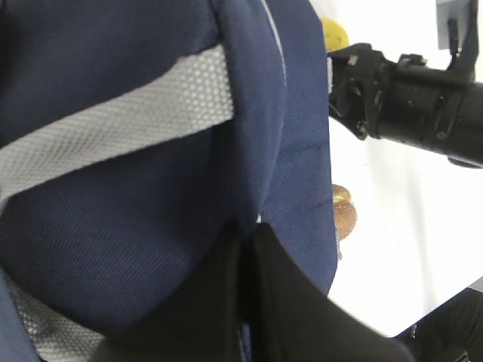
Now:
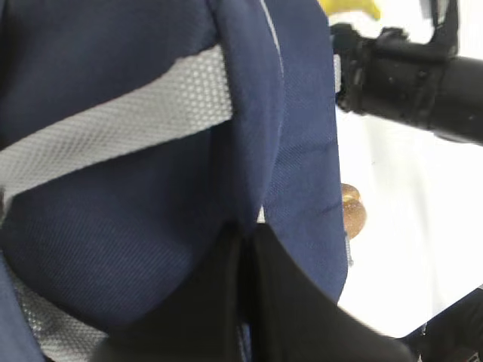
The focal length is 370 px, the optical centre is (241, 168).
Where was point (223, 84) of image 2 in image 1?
[225, 83]
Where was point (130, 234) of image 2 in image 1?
[129, 235]
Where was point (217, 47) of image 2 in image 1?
[219, 47]
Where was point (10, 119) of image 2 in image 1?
[7, 118]
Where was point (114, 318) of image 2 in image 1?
[112, 320]
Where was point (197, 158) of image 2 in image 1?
[197, 159]
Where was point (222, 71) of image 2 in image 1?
[223, 70]
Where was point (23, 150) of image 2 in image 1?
[21, 149]
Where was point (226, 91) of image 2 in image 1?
[228, 91]
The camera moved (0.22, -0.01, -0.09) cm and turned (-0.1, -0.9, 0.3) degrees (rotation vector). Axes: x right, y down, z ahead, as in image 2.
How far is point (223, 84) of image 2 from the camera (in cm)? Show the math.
In image 1: (225, 83)
Lens distortion: small
Corrected for the turn = (225, 83) rotated by (0.1, 0.9, -0.3) degrees = (230, 82)
Shift in x = 230 - 223 = 7 px, too small to triangulate
Depth ≈ 10.2 cm
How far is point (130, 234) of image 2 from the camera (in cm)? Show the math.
In image 1: (129, 235)
Lens distortion: small
Corrected for the turn = (129, 235) rotated by (0.1, 0.9, -0.3) degrees = (136, 235)
Shift in x = 136 - 130 = 6 px, too small to triangulate
Depth ≈ 11.8 cm
